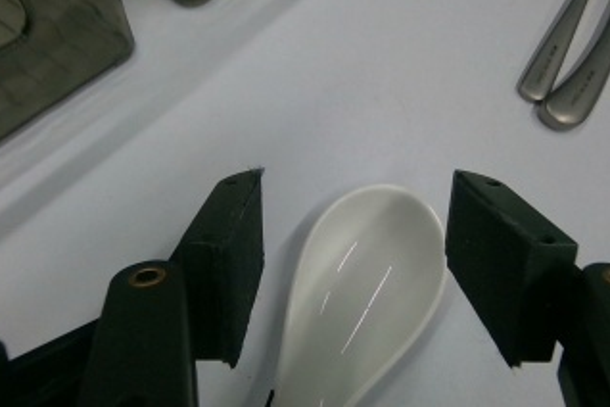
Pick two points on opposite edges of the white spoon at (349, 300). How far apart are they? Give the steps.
Physical span ≈ 4.4 cm
Endpoints: (293, 286), (431, 320)
Apparent span = √((431 - 293)² + (320 - 286)²) = 142 px
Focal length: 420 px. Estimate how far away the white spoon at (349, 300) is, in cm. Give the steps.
Distance = focal length · physical span / apparent span = 420 · 4.4 / 142 = 13.0 cm
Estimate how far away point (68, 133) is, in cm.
15.2
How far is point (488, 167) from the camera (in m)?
0.17
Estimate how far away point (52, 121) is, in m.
0.15
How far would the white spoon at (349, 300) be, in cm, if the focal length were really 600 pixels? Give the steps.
Distance = focal length · physical span / apparent span = 600 · 4.4 / 142 = 18.6 cm
